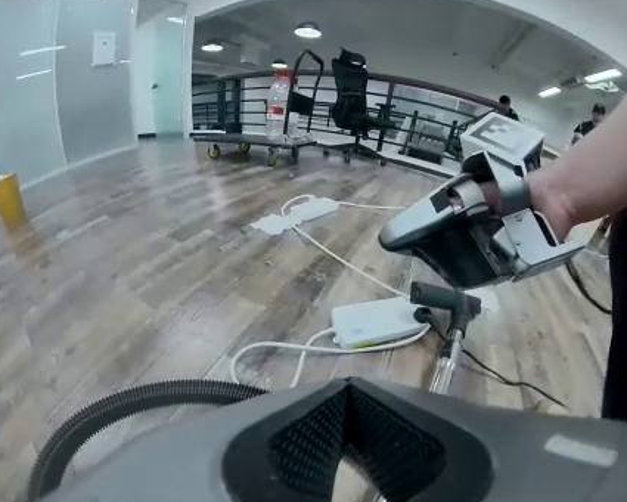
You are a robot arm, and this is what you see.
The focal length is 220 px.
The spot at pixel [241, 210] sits 0.883 m from the camera.
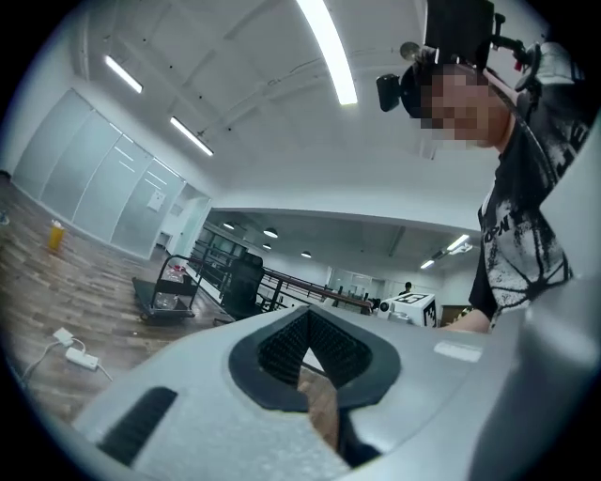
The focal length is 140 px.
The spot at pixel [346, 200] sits 1.983 m from the camera.
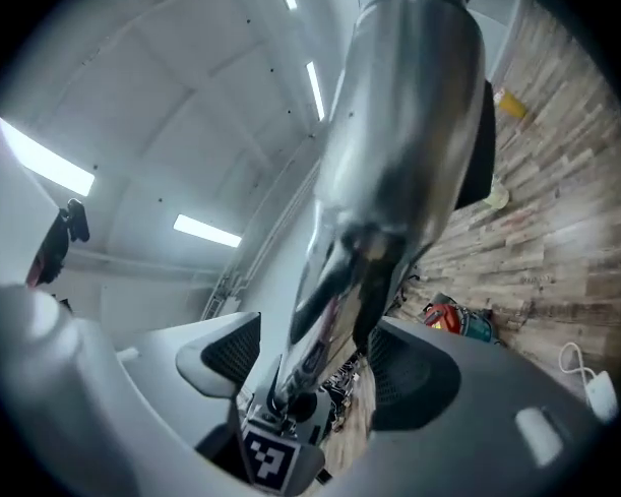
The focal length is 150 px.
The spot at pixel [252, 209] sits 3.559 m from the camera.
